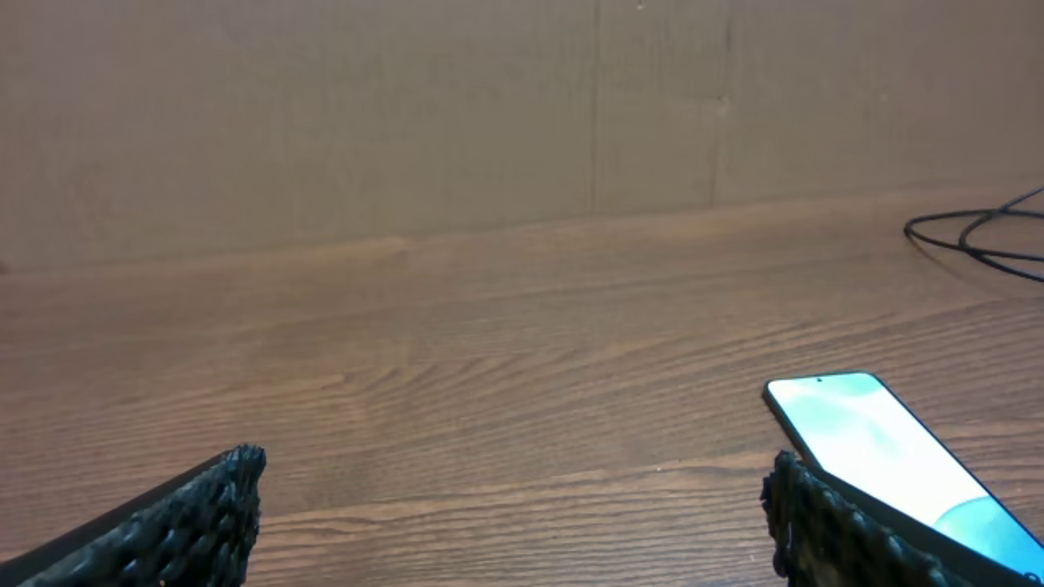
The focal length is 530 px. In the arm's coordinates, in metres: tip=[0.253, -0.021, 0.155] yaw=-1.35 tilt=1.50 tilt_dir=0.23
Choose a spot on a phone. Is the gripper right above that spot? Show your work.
Phone: at (857, 432)
Going straight down, the gripper lands: below the image
Gap right in the image: about 0.189 m
Gap up in the image: about 0.162 m
Image right, in the arm's axes = (cos(yaw), sin(yaw)) = (cos(-1.35), sin(-1.35)) = (0.219, -0.976)
Image up, in the arm's axes = (-sin(yaw), cos(yaw)) = (0.976, 0.219)
Move = gap right * image right + gap up * image up = 0.189 * (0.219, -0.976) + 0.162 * (0.976, 0.219) = (0.200, -0.149) m
Goal = tip + move = (0.253, -0.021) + (0.200, -0.149) = (0.453, -0.170) m
Length of the move = sqrt(0.200^2 + (-0.149)^2) = 0.249 m
Lined up (within 0.02 m)? 0.249 >= 0.02, so no
